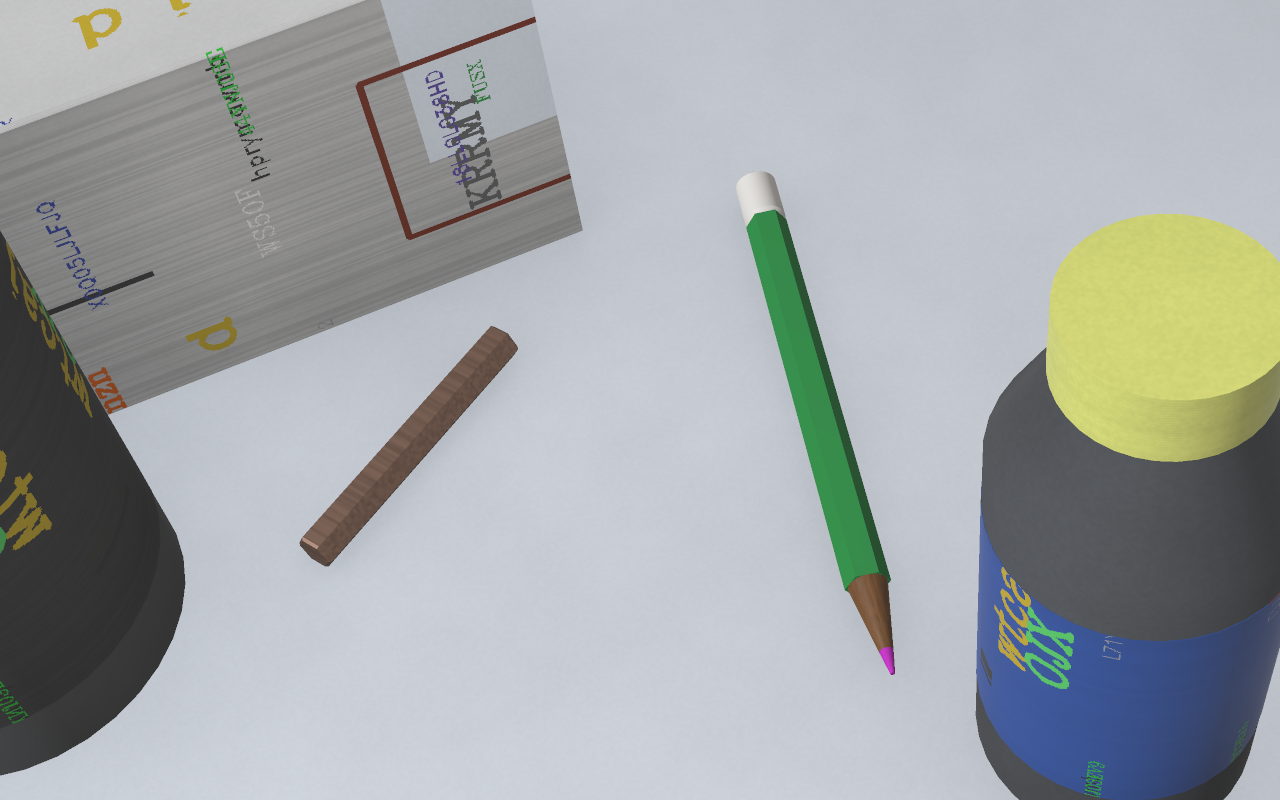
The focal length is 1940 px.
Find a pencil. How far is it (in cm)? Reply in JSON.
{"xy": [818, 409], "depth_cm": 36.5}
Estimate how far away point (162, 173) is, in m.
0.355
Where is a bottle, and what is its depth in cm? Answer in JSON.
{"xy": [1135, 522], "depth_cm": 25.1}
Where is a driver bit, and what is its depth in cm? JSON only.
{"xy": [408, 447], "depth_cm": 37.3}
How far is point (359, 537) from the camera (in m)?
0.370
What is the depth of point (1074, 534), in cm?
25.6
